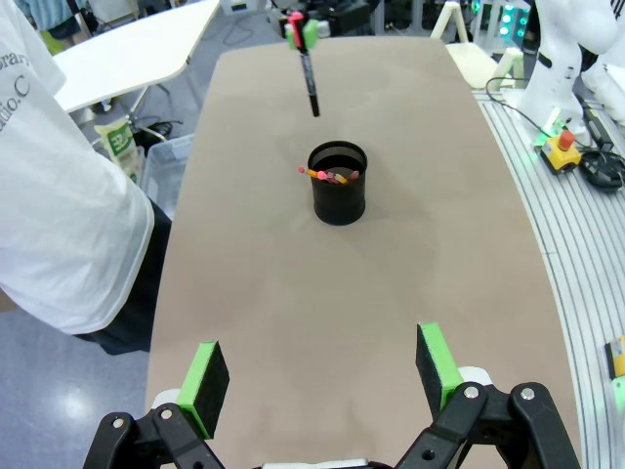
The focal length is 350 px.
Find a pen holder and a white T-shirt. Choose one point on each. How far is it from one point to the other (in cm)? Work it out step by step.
Pen holder: pixel (339, 202), depth ≈ 49.1 cm
White T-shirt: pixel (76, 222), depth ≈ 49.1 cm
Offset across the image ≈ 42.8 cm
Depth offset = 49.1 − 49.1 = 0.0 cm
Total distance = √(offset across the image² + depth offset²) = √(42.8² + 0.0²) = 42.8 cm
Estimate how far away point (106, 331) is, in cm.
63.7
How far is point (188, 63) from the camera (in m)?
0.88
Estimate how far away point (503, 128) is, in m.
0.80
